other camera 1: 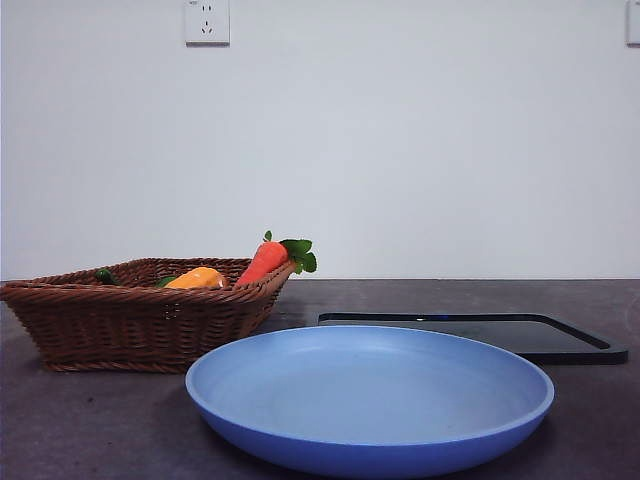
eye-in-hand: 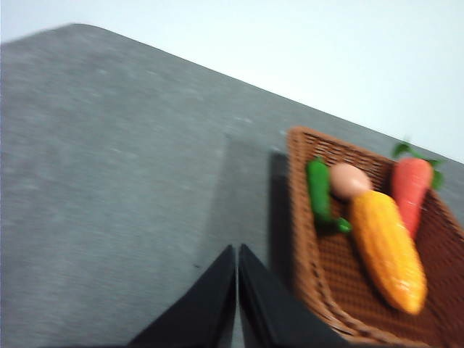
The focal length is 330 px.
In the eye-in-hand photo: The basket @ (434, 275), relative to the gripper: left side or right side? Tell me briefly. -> Hmm, right.
